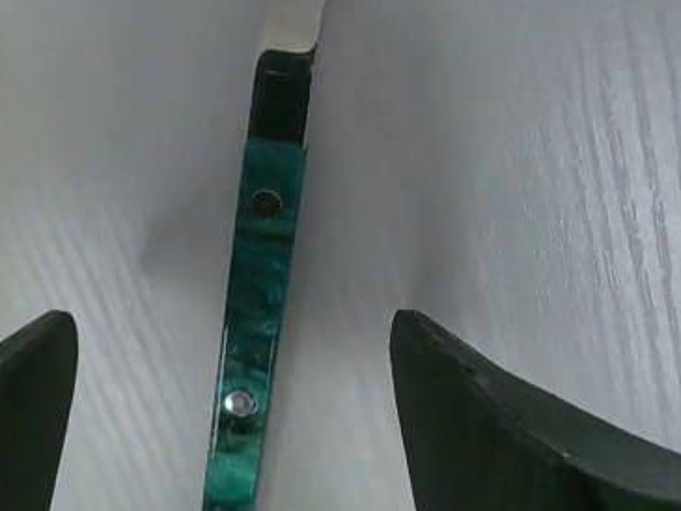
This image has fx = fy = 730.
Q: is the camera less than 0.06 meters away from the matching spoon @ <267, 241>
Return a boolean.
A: False
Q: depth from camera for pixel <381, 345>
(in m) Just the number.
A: 0.161
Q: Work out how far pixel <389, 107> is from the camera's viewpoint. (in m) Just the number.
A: 0.145
